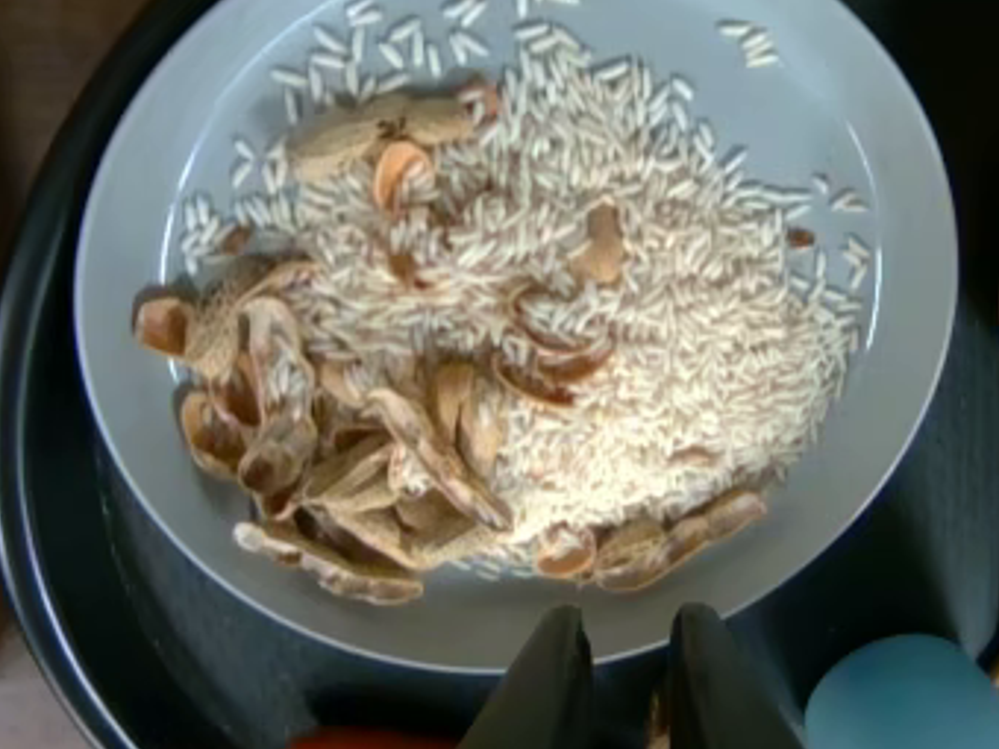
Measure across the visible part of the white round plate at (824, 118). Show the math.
Real span: about 18.3 cm
Opposite edges: (77, 280), (956, 280)
Apparent span = 956 - 77 = 879 px
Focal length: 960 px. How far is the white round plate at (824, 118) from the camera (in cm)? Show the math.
Distance from the camera = focal length * real span / apparent span = 960 * 18.3 / 879 = 20.0 cm
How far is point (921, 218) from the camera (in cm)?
21.1
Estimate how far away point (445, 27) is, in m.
0.188
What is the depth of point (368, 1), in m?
0.182
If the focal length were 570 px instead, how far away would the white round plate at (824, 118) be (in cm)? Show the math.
Distance from the camera = focal length * real span / apparent span = 570 * 18.3 / 879 = 11.9 cm
